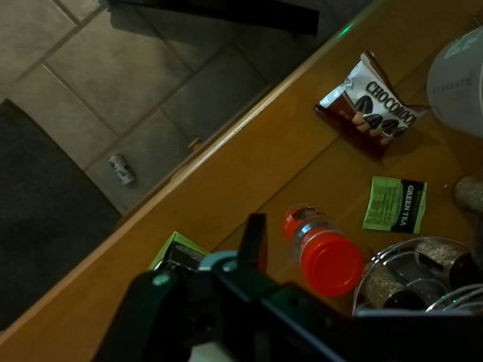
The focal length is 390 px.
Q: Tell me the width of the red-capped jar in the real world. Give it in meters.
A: roughly 0.050 m
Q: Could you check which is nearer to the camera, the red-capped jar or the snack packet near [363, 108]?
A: That's the red-capped jar.
